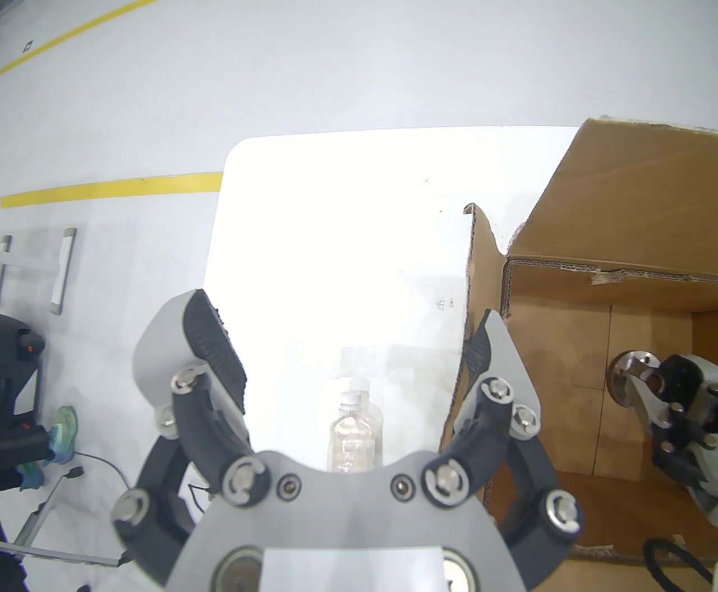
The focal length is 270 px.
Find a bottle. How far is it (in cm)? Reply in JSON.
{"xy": [352, 440], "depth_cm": 35.3}
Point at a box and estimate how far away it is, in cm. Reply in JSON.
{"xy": [612, 264], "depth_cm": 20.5}
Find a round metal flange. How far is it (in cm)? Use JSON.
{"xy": [626, 362], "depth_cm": 28.5}
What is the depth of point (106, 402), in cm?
120.1
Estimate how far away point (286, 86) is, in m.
1.226
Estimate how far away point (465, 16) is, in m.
1.095
